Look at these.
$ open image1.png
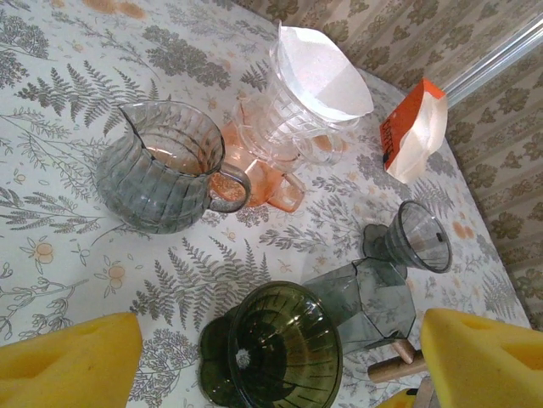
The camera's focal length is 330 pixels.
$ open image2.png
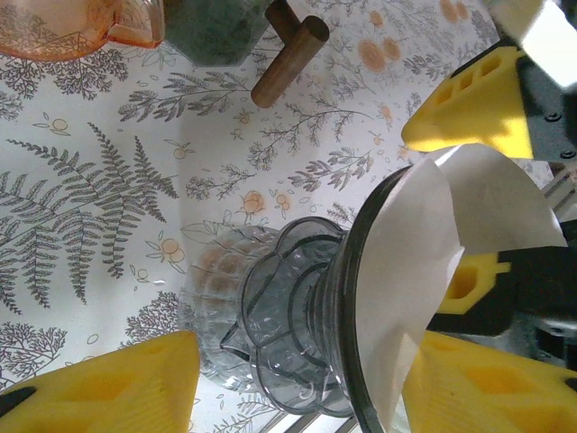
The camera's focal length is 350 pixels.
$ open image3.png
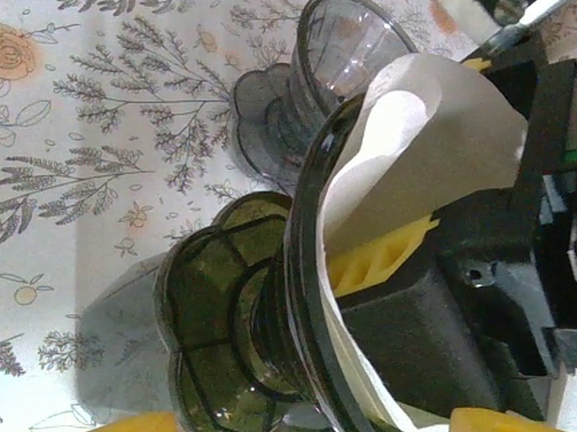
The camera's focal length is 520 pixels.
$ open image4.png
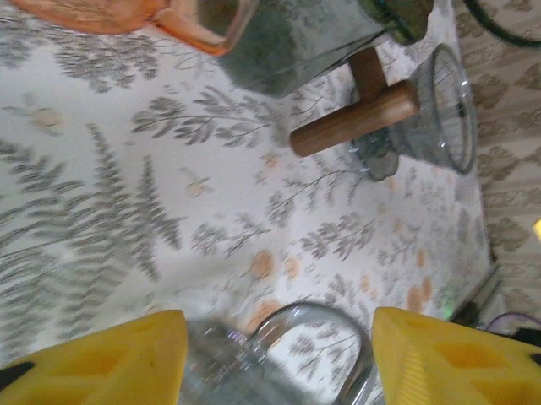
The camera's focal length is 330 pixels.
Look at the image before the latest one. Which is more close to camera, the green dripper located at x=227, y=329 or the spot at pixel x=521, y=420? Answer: Looks like the spot at pixel x=521, y=420.
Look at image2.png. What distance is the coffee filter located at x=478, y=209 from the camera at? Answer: Somewhere near 126 millimeters.
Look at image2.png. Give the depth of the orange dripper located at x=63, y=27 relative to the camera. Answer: Looks like 225 millimeters.
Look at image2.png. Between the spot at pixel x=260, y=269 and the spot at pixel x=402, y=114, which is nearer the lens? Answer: The spot at pixel x=260, y=269 is in front.
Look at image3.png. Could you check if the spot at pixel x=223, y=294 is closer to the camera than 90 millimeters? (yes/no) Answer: no
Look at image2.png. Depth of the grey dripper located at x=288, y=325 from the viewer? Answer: Maybe 161 millimeters.
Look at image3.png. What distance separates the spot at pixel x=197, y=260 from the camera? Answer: Around 165 millimeters.
